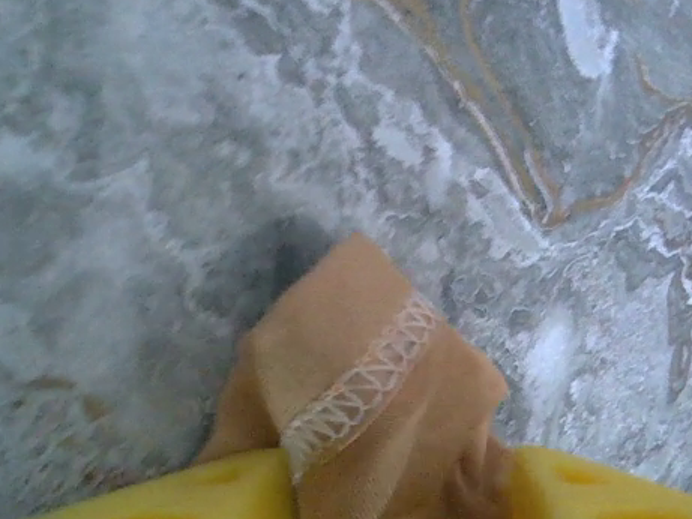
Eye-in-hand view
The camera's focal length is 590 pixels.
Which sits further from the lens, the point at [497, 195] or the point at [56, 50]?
the point at [497, 195]
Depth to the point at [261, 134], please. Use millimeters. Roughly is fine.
about 83 millimeters
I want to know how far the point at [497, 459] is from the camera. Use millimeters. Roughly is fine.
about 91 millimeters
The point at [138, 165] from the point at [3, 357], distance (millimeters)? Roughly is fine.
about 28 millimeters
